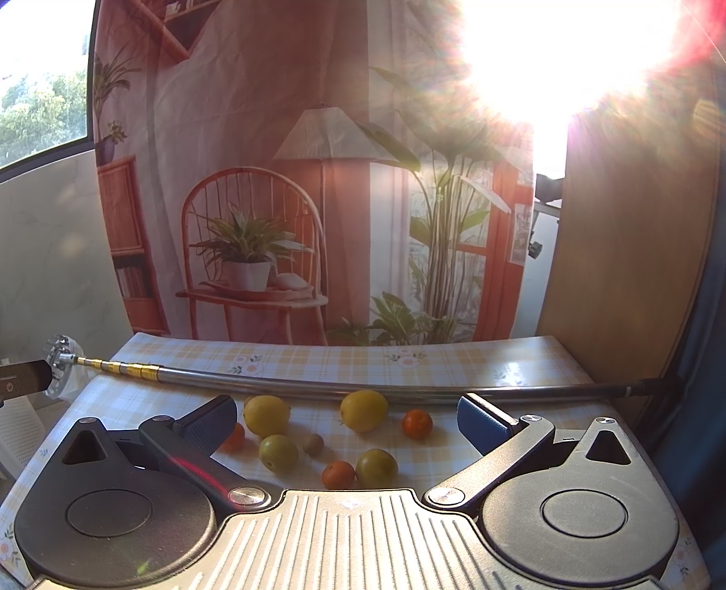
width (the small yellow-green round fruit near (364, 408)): 2.4 in
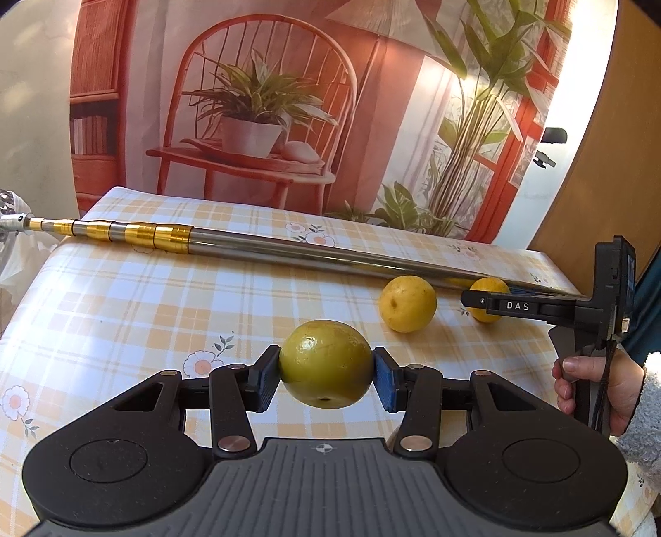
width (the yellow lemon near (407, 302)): 2.2 in
